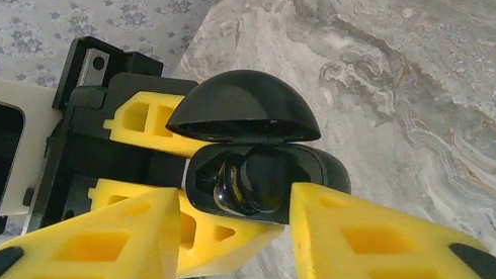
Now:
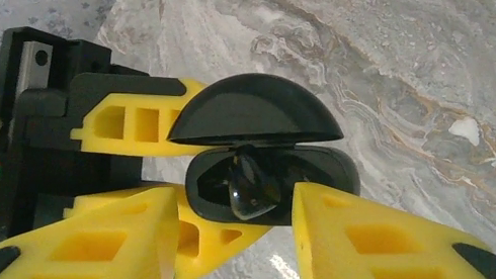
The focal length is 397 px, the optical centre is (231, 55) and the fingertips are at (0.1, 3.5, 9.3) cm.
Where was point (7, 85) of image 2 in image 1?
[68, 83]
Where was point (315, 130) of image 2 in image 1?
[281, 119]
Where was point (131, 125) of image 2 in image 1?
[151, 120]
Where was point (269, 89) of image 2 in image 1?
[254, 82]
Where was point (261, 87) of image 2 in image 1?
[249, 81]
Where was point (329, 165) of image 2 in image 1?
[310, 163]
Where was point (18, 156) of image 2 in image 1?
[63, 140]
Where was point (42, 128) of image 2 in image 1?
[83, 118]
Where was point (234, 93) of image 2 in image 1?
[223, 85]
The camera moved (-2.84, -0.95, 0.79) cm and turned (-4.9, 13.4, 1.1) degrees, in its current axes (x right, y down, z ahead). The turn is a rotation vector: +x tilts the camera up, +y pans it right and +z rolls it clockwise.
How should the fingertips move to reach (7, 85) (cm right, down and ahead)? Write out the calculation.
Same point in image 1: (68, 83)
Lens distortion: small
Corrected for the turn = (68, 83) rotated by (4.9, -13.4, -1.1) degrees = (-53, 55)
Parallax in x = -53 − 7 = -60 px
Pixels from centre = -53 − 231 = -284 px
Depth = (focal length × move right − pixels from centre × move ahead) / parallax = (397 × (-2.84) − (-284) × 0.79) / (-60) = (-1127.48 − (-224.36)) / (-60) = -903.12 / (-60) = 15.1 cm
Right of the camera = (x − centre x) × depth / focal length = (7 − 231) × 15.1 / 397 = -8.5 cm
Down from the camera = (y − centre y) × depth / focal length = (85 − 55) × 15.1 / 397 = 1.1 cm
From the fingertips = (right, down, depth) − fingertips = (-8.5, 1.1, 15.1) − (0.1, 3.5, 9.3) = (-8.6, -2.4, 5.8) cm
Is that point where the fingertips would close? no
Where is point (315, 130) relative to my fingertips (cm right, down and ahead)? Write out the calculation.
Same point in image 1: (281, 119)
Lens distortion: small
Corrected for the turn = (281, 119) rotated by (4.9, -13.4, -1.1) degrees = (189, 84)
Parallax in x = 189 − 315 = -126 px
Pixels from centre = 189 − 231 = -42 px
Depth = (focal length × move right − pixels from centre × move ahead) / parallax = (397 × (-2.84) − (-42) × 0.79) / (-126) = (-1127.48 − (-33.18)) / (-126) = -1094.3 / (-126) = 8.7 cm
Right of the camera = (x − centre x) × depth / focal length = (315 − 231) × 8.7 / 397 = 1.8 cm
Down from the camera = (y − centre y) × depth / focal length = (130 − 55) × 8.7 / 397 = 1.6 cm
From the fingertips = (right, down, depth) − fingertips = (1.8, 1.6, 8.7) − (0.1, 3.5, 9.3) = (1.7, -1.9, -0.6) cm
Is that point where the fingertips would close? no
